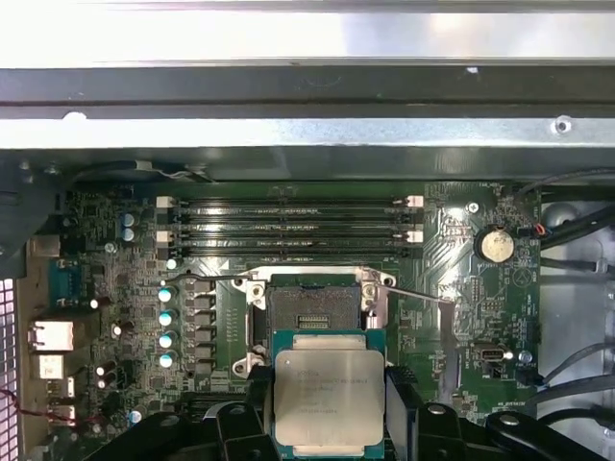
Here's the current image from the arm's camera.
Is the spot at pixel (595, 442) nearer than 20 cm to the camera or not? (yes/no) no
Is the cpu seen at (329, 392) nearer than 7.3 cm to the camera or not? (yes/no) no
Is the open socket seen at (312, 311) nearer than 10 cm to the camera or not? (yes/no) no
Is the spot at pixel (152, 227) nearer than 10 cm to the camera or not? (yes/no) no
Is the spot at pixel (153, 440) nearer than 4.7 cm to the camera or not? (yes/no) no
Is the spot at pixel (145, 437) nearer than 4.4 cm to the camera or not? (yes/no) no
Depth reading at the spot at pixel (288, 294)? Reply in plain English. About 23.9 cm from the camera.
